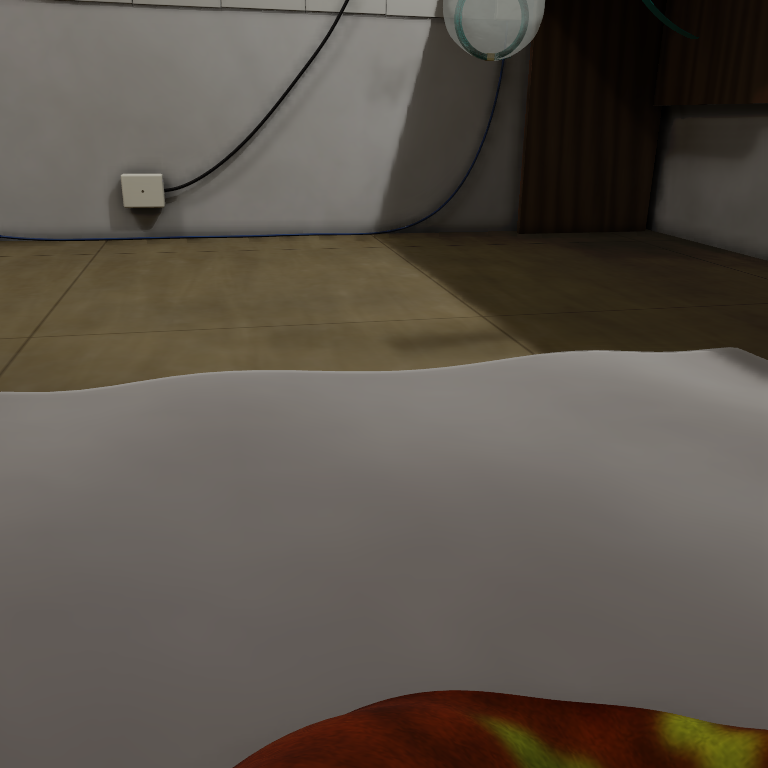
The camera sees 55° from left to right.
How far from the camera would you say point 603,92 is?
172.6 cm

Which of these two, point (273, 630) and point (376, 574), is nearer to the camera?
point (273, 630)

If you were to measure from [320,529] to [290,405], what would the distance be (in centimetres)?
14.8

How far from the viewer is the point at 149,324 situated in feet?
3.217

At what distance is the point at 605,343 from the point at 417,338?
237mm

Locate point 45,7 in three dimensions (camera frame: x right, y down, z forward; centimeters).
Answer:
(-67.9, -75.5, 146.8)

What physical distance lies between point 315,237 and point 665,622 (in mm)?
1518

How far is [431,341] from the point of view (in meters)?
0.924

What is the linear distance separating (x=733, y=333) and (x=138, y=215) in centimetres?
125.1

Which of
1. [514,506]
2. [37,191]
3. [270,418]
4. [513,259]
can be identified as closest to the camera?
[514,506]

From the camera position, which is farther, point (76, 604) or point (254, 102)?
point (254, 102)

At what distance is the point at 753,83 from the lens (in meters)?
1.435

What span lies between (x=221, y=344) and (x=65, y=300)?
35.2cm

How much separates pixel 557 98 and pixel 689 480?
4.991ft

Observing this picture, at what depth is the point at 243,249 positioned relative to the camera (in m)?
1.539

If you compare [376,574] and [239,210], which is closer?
[376,574]

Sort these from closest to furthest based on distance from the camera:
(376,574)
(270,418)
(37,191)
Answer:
(376,574)
(270,418)
(37,191)

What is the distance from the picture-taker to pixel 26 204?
1.581m

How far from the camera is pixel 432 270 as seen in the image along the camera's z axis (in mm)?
1354

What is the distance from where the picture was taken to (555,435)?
432 mm

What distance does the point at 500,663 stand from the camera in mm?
254

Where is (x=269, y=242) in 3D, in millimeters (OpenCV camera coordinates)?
(-255, -315, 1628)

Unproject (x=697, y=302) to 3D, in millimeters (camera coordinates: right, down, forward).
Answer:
(489, -127, 1142)
